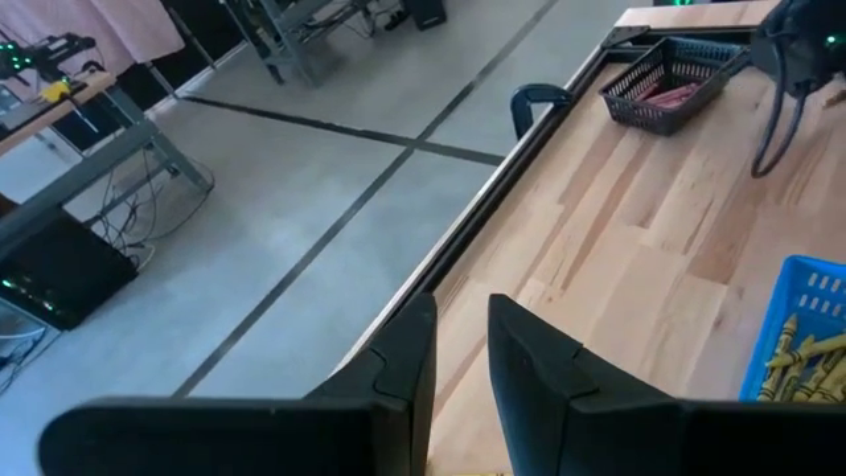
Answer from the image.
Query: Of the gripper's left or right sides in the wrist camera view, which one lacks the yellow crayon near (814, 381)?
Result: Left.
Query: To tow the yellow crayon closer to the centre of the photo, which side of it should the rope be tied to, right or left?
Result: Left.
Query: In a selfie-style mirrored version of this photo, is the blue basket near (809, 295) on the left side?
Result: Yes.
